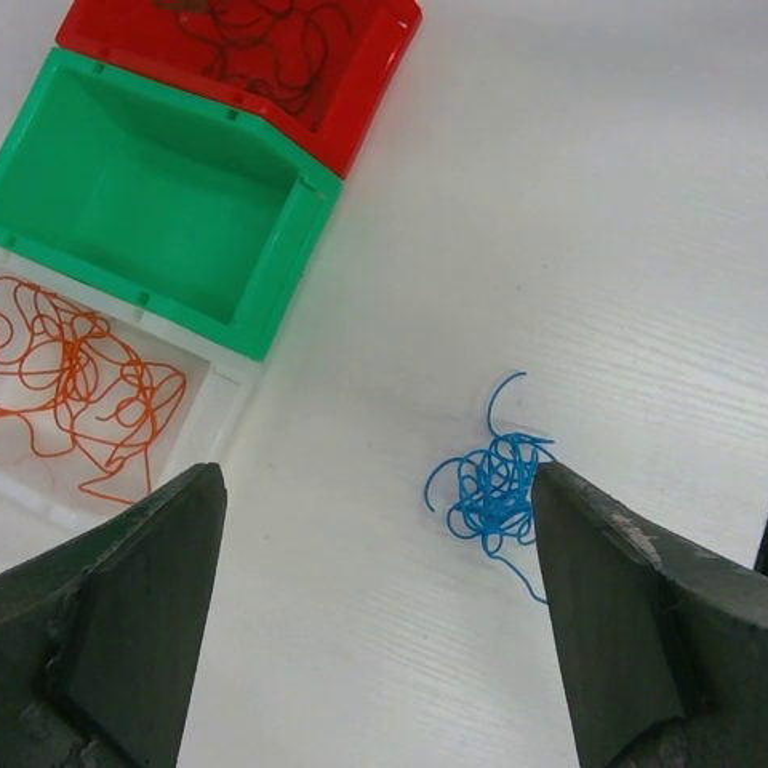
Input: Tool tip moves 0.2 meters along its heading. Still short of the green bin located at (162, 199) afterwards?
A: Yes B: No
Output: A
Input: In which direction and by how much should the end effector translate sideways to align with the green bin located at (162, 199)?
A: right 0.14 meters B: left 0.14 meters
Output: B
